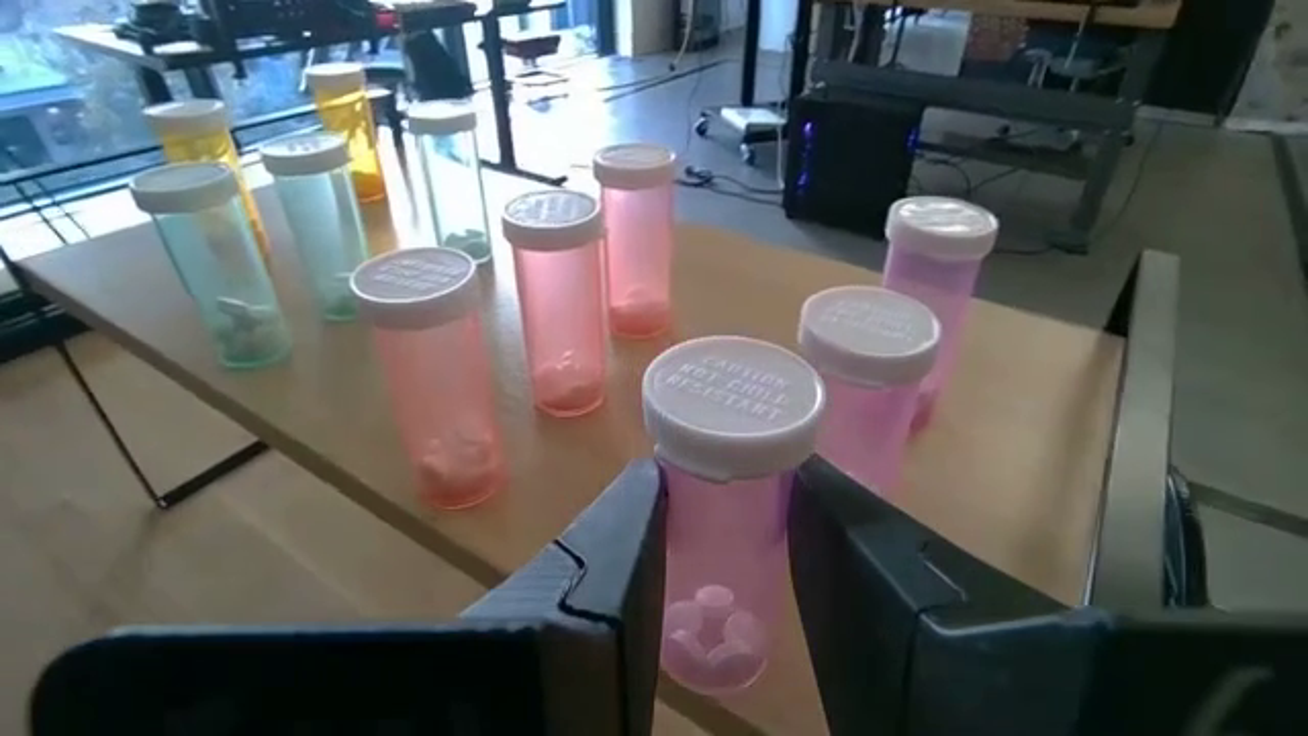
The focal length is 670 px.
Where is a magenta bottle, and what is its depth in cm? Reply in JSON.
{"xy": [726, 514], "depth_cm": 9.5}
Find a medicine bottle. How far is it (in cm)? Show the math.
Position in the image: (563, 307)
Opposite edges: (551, 190), (561, 417)
Size in the image = sqrt((561 - 551)**2 + (417 - 190)**2) = 227 px
Actual size ~ 6.5 cm
Depth = focal length * actual size / size in the image = 670 * 6.5 / 227 = 19.2 cm
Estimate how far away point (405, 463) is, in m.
0.183
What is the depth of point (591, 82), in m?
4.567
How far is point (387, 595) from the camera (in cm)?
32.0
